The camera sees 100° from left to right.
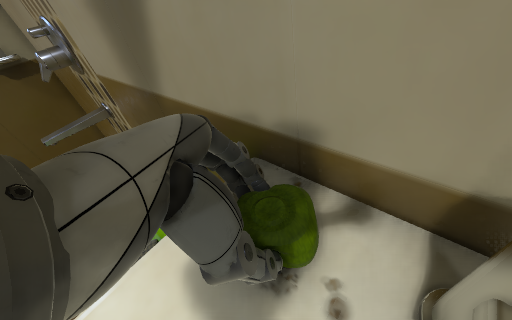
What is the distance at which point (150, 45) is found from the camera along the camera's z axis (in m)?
0.286

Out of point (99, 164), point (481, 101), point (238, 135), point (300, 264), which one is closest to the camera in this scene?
point (99, 164)

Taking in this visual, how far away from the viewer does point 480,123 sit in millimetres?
113

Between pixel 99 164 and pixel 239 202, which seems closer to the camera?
pixel 99 164

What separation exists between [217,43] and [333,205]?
0.624 ft

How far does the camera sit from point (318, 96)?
0.167 meters

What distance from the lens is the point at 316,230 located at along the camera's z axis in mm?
161

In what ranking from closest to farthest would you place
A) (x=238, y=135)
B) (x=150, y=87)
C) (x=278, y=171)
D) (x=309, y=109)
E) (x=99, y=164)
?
1. (x=99, y=164)
2. (x=309, y=109)
3. (x=278, y=171)
4. (x=238, y=135)
5. (x=150, y=87)

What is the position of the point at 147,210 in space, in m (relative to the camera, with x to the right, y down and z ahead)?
(-0.033, 0.015, 0.065)

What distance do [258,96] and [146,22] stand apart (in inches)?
6.97

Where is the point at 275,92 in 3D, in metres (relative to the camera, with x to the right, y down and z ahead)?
(0.018, -0.061, 0.193)

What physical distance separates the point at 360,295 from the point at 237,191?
0.405ft

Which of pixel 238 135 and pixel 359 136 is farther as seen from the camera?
pixel 238 135

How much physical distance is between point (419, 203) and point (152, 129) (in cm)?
19.2

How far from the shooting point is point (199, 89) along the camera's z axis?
10.75 inches

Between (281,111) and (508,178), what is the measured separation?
154mm

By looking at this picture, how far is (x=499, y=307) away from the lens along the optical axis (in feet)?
0.265

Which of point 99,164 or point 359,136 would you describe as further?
point 359,136

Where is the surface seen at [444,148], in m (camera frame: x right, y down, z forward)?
(0.116, -0.007, 0.131)

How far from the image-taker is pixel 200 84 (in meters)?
0.264

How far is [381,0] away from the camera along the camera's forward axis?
0.357 feet

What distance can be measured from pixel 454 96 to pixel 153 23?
11.51 inches

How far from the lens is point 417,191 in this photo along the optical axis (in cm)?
16.1
